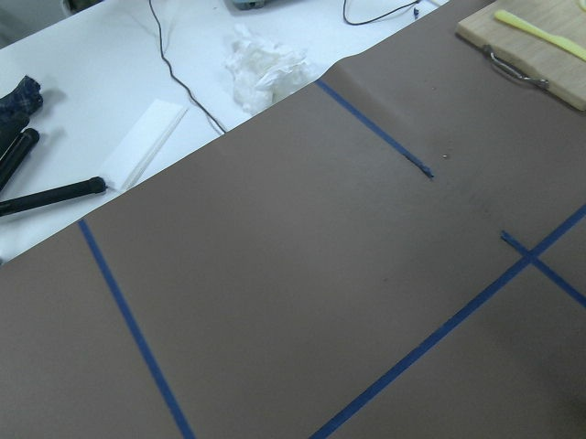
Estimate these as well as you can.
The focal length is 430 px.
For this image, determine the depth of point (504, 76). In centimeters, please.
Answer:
63
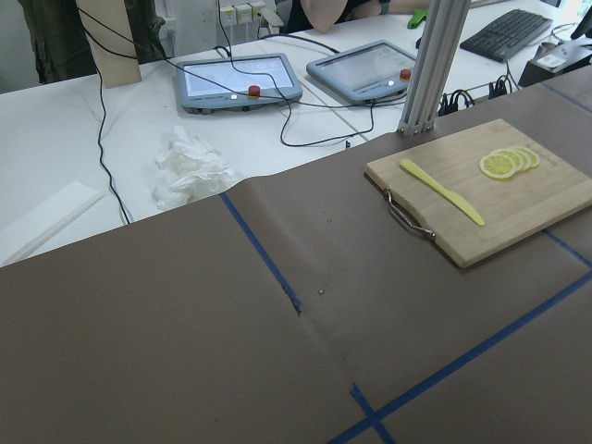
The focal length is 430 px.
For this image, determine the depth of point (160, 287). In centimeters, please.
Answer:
56
